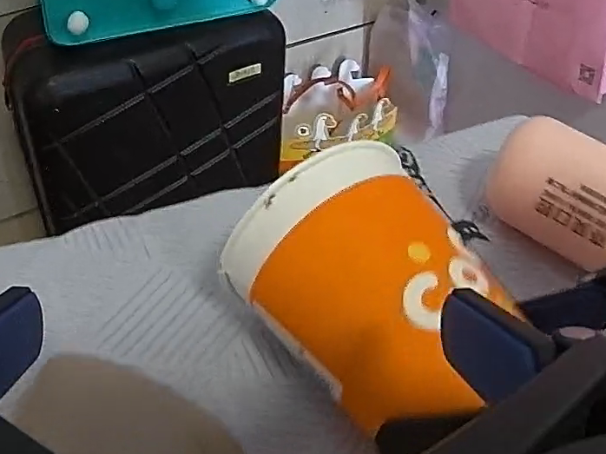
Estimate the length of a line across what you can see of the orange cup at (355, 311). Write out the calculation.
Real span ~ 7.0 cm
Edges: (299, 357), (455, 232)
Apparent span = sqrt((455 - 299)**2 + (357 - 232)**2) = 200 px
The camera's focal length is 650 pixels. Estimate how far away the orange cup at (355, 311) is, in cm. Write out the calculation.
Depth = focal length * real span / apparent span = 650 * 7.0 / 200 = 22.8 cm
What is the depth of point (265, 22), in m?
0.80
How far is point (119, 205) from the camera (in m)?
0.83
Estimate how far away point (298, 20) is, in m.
1.10
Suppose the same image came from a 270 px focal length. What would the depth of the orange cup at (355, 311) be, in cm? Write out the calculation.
Depth = focal length * real span / apparent span = 270 * 7.0 / 200 = 9.4 cm
